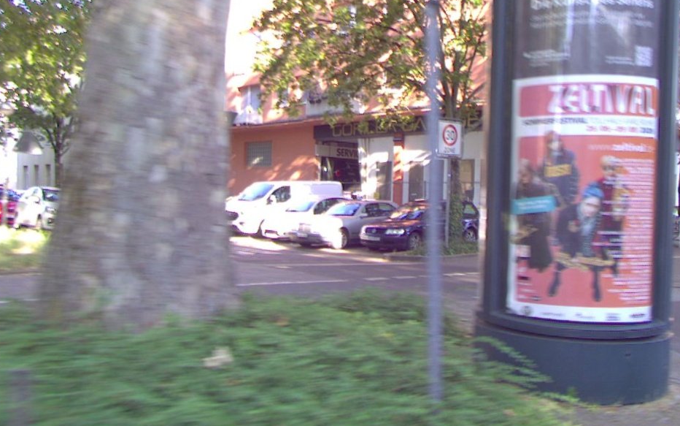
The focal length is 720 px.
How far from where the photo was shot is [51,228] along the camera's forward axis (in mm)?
4267

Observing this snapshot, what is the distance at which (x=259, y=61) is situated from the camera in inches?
643

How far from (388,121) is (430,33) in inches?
843

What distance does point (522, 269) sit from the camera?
17.6 ft

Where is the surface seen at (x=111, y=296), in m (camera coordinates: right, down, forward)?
(-1.26, 0.44, 4.04)

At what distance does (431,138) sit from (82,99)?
7.08 ft

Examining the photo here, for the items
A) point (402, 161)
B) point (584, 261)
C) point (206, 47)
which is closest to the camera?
point (206, 47)

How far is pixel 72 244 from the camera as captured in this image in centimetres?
408

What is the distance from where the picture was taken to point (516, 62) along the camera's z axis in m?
5.38

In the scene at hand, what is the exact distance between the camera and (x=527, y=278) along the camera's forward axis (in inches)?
211

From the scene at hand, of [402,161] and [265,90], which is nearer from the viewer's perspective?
[265,90]

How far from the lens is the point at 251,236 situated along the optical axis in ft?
83.4

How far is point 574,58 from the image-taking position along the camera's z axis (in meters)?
5.14

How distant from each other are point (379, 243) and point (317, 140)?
44.6 feet

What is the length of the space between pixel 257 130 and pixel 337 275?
2498 cm

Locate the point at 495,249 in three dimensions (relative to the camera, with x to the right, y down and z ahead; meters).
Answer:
(1.20, 0.27, 5.53)

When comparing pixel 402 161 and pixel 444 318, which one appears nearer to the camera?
pixel 444 318

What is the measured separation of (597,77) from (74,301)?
3759mm

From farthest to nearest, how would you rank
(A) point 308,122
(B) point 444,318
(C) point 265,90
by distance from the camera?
(A) point 308,122, (C) point 265,90, (B) point 444,318

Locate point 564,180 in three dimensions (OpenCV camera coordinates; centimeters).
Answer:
(161, -22, 517)

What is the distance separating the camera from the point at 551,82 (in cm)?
522

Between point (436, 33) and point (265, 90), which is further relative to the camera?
point (265, 90)

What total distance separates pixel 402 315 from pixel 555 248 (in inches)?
87.6
